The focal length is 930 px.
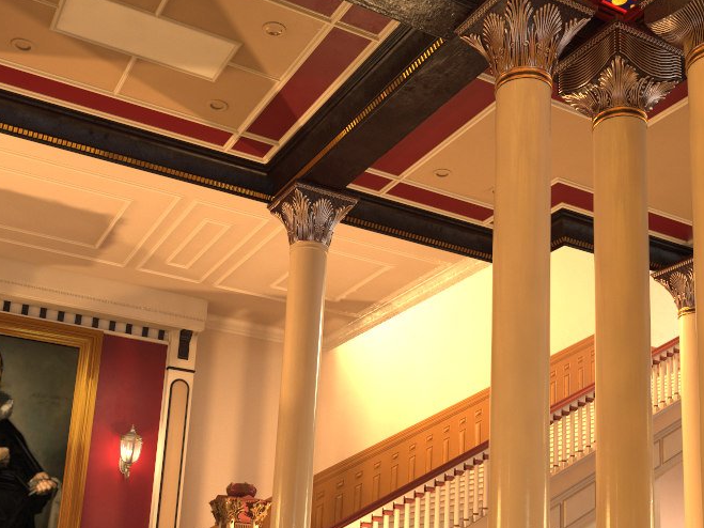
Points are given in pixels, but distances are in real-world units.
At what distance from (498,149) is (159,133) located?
3719 millimetres

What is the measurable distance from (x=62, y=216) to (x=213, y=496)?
14.9ft

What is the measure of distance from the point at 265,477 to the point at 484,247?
5.16 metres

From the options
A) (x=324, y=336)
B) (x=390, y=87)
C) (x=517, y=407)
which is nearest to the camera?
(x=517, y=407)

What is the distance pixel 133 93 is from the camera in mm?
8080

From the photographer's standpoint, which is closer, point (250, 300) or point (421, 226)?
point (421, 226)

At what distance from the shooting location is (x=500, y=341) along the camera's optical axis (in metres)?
5.49

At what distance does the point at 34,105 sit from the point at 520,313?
4884 mm

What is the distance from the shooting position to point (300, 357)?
830 cm

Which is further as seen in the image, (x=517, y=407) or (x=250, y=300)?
(x=250, y=300)

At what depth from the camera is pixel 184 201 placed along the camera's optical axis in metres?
10.2

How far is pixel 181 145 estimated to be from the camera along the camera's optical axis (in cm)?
875

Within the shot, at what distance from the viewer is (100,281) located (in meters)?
12.4

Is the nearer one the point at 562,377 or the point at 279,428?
the point at 279,428

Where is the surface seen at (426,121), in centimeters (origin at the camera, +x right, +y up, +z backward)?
(63, 120, -829)

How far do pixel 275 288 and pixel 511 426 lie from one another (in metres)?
7.45

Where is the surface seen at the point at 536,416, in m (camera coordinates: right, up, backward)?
(1.07, -0.87, -5.26)

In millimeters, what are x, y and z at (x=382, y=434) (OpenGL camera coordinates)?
(528, -2669, -14401)

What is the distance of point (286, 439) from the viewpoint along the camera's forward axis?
802cm

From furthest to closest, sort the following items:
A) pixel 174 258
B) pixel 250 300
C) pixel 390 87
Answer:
pixel 250 300 → pixel 174 258 → pixel 390 87

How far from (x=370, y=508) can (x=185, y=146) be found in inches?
163

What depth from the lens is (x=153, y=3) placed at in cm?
699

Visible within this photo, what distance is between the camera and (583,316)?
678 inches
